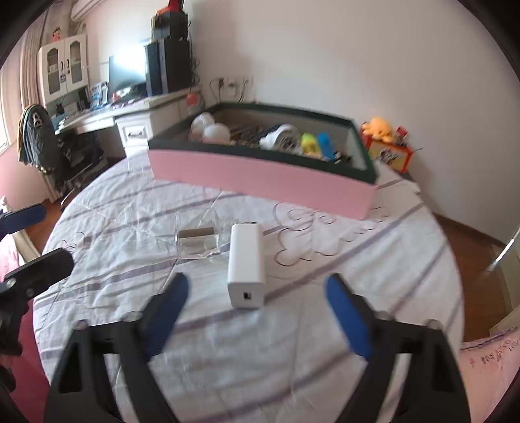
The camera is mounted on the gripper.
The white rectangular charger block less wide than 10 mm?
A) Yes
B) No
B)
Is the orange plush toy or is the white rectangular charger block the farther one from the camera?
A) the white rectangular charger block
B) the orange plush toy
B)
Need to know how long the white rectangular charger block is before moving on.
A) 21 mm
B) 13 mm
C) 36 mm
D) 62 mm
D)
